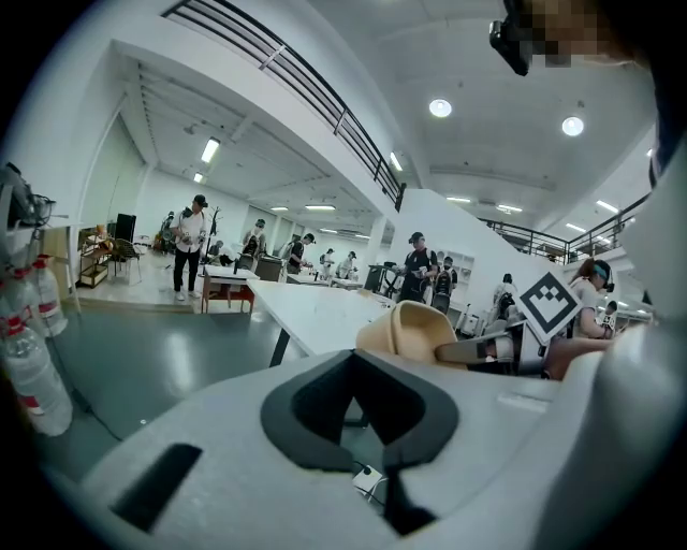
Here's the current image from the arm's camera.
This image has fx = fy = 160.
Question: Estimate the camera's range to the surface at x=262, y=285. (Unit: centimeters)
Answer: 69.5

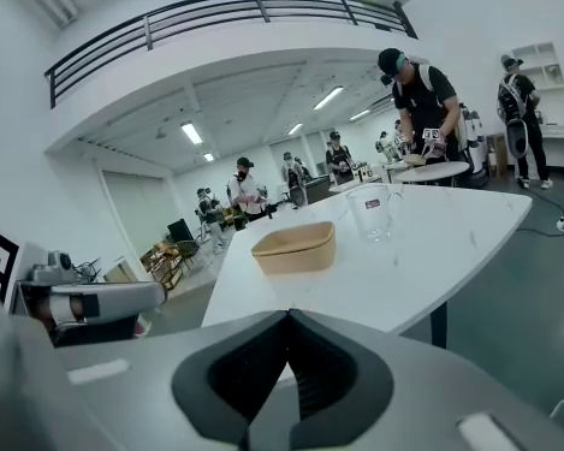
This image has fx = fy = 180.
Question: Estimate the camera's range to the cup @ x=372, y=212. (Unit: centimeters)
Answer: 30.4

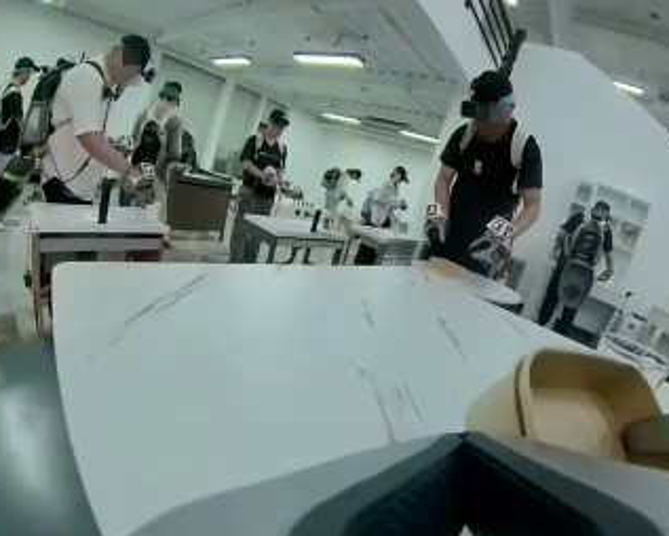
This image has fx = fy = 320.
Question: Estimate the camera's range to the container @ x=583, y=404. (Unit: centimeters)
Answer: 17.4

